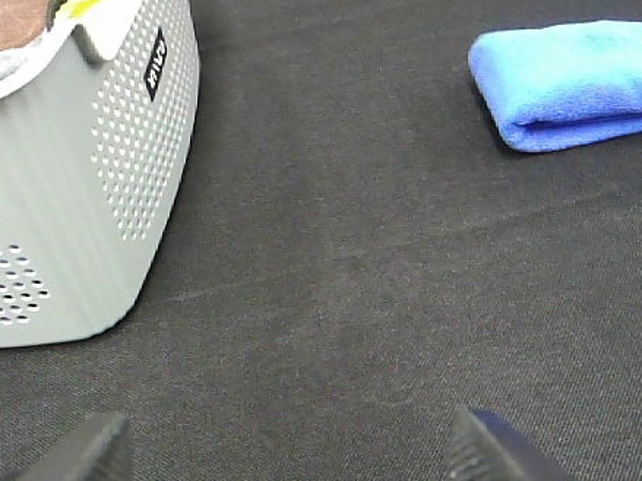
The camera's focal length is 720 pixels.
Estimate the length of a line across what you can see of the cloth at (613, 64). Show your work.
Actual size: about 8.6 cm
Endpoints: (609, 21), (621, 134)
Apparent size = sqrt((621 - 609)^2 + (134 - 21)^2) = 114 px
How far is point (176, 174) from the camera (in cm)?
51.9
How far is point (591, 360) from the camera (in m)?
0.410
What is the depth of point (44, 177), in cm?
35.8
